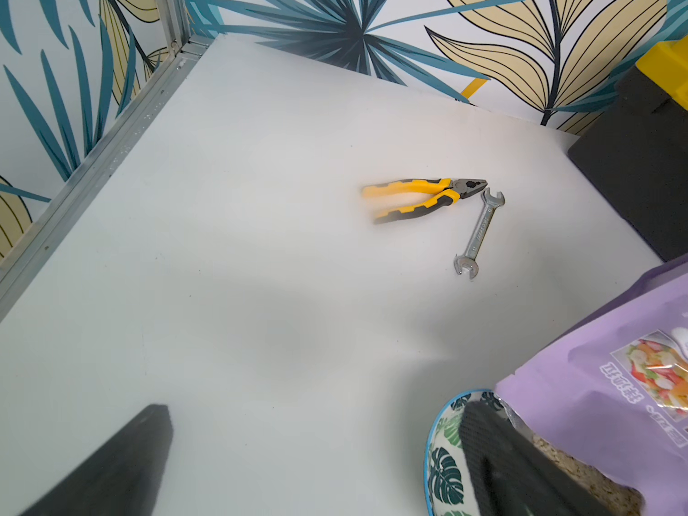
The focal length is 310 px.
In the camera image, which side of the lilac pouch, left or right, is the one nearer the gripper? left
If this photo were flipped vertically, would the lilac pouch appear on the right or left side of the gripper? right
